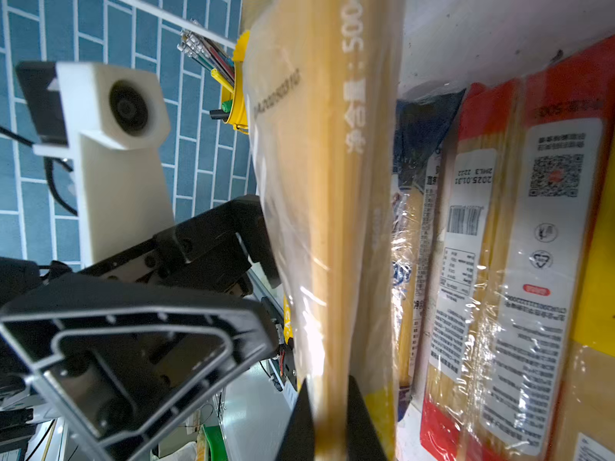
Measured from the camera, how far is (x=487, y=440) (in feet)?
0.540

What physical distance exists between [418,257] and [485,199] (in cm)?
6.9

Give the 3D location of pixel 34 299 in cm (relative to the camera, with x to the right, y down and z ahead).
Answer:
(-7.6, 1.8, 7.6)

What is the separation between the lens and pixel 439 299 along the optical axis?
20.4 centimetres

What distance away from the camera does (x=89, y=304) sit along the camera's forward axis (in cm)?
7.5

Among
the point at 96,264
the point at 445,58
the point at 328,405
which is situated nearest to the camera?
the point at 328,405

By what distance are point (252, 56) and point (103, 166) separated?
0.261ft

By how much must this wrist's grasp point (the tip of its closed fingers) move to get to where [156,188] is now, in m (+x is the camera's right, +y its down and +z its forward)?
(-0.082, -0.072, 0.042)

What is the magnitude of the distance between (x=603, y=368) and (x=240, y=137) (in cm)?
67.3

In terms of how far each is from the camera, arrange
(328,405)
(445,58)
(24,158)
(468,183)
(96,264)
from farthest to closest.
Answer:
(24,158), (445,58), (468,183), (96,264), (328,405)

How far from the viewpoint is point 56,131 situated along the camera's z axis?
0.399 feet

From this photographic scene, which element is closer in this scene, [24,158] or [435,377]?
[435,377]

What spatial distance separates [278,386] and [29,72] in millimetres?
521

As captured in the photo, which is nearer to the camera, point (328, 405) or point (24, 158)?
point (328, 405)

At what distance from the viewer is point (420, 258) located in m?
0.222

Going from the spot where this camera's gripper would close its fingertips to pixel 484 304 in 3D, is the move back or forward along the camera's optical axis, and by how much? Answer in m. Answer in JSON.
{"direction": "forward", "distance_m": 0.077}

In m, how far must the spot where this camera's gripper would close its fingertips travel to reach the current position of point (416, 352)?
0.173

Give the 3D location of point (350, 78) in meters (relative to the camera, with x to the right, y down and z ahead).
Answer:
(0.011, -0.034, 0.063)

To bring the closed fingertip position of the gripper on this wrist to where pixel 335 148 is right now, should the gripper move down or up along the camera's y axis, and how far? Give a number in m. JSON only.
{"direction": "up", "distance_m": 0.072}

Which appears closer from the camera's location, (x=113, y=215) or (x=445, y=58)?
(x=113, y=215)

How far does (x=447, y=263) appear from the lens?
19.9cm

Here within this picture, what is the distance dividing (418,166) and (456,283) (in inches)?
3.70

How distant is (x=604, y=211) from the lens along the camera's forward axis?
0.128 metres

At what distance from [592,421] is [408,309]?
0.121 m

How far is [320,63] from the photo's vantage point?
64 mm

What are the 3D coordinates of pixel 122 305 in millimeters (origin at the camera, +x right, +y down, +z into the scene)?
(-52, 20, 76)

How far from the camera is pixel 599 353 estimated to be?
0.128 meters
